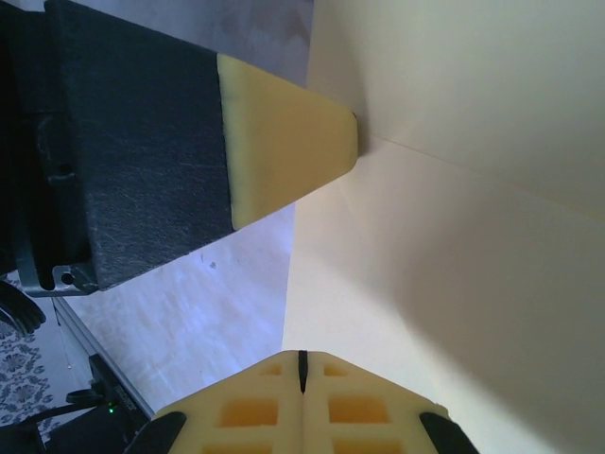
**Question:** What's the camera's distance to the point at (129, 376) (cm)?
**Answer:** 34.6 cm.

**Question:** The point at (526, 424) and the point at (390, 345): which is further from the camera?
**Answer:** The point at (390, 345).

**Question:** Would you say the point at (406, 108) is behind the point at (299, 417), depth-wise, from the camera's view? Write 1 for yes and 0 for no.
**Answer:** 1

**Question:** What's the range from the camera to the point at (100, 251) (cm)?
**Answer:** 7.8 cm.

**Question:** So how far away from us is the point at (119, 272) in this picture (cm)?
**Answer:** 7.9 cm.

